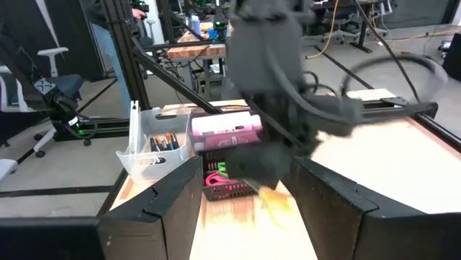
Determine how far the end effector tips are from the black slatted basket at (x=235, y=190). (in inches)
Around 13.1 inches to the black slatted basket.

